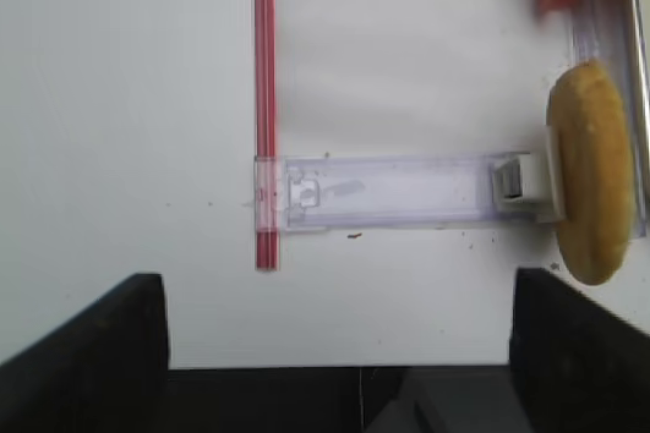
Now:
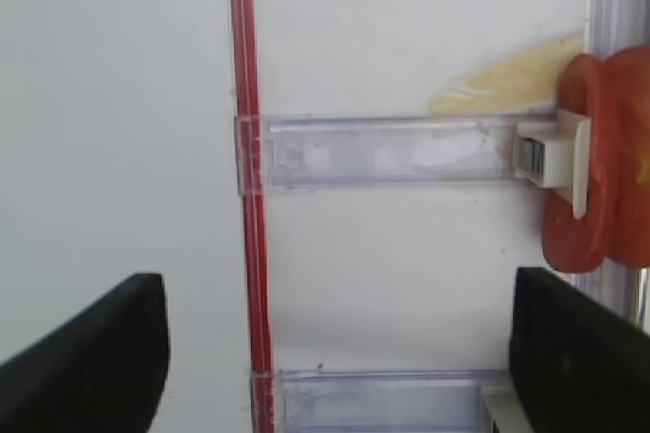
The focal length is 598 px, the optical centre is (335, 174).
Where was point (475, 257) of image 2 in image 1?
[476, 38]
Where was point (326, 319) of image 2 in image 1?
[333, 103]
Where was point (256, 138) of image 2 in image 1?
out of view
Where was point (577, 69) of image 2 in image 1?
out of view
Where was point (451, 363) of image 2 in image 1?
[460, 148]
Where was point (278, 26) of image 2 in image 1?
out of view
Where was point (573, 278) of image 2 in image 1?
[571, 57]
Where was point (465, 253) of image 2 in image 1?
[466, 34]
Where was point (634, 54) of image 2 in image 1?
out of view
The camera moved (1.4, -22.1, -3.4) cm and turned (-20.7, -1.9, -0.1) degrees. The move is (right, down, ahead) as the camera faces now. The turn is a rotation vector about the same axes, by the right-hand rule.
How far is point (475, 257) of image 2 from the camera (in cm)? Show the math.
Same point in image 1: (476, 38)
Lens distortion: small
Corrected for the turn = (476, 38) rotated by (20.7, 1.9, 0.1) degrees = (524, -224)
Disparity in y = -224 - 257 = -481 px
Pixels from centre = -224 - 174 = -398 px
Depth = (focal length · move down - pixels from centre · move ahead) / disparity = (598 · (-22.1) - (-398) · (-3.4)) / (-481) = (-13215.8 - 1353.2) / (-481) = -14569 / (-481) = 30.3 cm
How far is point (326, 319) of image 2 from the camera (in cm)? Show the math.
Same point in image 1: (333, 103)
Lens distortion: small
Corrected for the turn = (333, 103) rotated by (20.7, 1.9, 0.1) degrees = (354, -137)
Disparity in y = -137 - 319 = -456 px
Pixels from centre = -137 - 174 = -311 px
Depth = (focal length · move down - pixels from centre · move ahead) / disparity = (598 · (-22.1) - (-311) · (-3.4)) / (-456) = (-13215.8 - 1057.4) / (-456) = -14273.2 / (-456) = 31.3 cm
